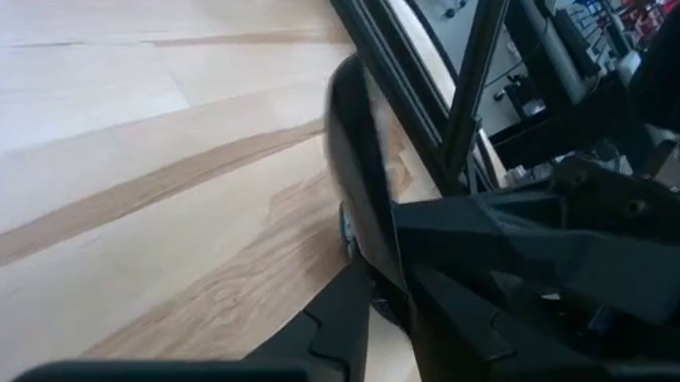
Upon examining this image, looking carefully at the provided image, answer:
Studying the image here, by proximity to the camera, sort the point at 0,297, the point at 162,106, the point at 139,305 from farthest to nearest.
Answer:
the point at 162,106, the point at 139,305, the point at 0,297

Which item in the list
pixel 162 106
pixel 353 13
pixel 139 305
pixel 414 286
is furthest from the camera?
pixel 353 13

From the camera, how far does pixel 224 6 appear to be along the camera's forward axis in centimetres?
30.1

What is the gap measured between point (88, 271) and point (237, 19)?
206 millimetres

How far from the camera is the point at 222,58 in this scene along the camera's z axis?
279 mm

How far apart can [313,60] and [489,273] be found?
0.273 m

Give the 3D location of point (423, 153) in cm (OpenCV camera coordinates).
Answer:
(8.2, -3.6, 40.2)

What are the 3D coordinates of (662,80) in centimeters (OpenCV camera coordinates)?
(10.6, -3.6, 13.3)

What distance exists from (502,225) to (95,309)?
164mm

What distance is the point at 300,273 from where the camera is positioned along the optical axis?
0.251 m

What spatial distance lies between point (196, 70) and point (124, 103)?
0.056 metres

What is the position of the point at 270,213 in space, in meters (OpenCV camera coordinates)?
(-0.043, 0.014, 0.254)

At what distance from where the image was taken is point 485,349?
0.198 ft

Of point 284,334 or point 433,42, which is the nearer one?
point 284,334

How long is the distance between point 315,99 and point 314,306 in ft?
0.888

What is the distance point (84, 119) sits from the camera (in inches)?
7.91

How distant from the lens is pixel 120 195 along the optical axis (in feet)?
0.651

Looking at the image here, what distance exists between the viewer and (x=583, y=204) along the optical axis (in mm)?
124

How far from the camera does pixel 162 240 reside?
203 millimetres

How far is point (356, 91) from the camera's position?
9.4 cm

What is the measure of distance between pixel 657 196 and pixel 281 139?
22.2 centimetres

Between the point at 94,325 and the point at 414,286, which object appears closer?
the point at 414,286

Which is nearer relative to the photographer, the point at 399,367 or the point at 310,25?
the point at 399,367
